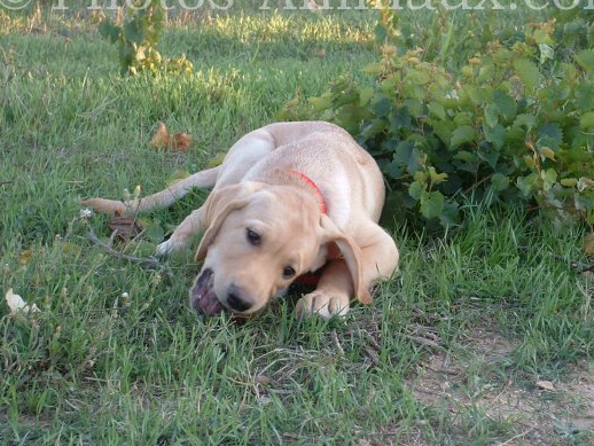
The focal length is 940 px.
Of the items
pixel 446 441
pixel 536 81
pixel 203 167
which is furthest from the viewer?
pixel 203 167

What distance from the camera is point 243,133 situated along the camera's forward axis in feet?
17.6

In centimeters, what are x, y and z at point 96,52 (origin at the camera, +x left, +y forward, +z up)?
(144, 673, 123)

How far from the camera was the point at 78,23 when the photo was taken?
739 cm

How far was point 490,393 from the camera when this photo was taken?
317 cm

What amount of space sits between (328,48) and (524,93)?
3029 mm

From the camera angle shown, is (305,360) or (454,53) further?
(454,53)

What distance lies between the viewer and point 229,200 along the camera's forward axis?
354 cm

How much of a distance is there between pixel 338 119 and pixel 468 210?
33.3 inches

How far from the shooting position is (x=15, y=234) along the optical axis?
12.9ft

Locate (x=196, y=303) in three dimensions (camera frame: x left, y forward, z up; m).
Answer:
(0.36, 3.35, -0.29)

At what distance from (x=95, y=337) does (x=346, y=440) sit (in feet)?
2.92

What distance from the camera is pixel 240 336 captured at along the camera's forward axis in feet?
10.8

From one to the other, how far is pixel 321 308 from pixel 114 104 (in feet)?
8.58

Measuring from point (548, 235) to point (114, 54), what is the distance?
3.75 m

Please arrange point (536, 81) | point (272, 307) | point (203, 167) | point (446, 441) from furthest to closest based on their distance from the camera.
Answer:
1. point (203, 167)
2. point (536, 81)
3. point (272, 307)
4. point (446, 441)

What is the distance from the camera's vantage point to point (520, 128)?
4146 millimetres

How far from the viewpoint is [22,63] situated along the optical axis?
607 centimetres

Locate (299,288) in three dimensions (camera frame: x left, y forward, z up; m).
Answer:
(-0.01, 3.81, -0.27)

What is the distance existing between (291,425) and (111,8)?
552 centimetres

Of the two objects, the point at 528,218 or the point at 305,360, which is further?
the point at 528,218

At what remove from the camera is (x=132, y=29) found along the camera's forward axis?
229 inches

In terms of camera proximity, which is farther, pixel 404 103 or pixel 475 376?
pixel 404 103
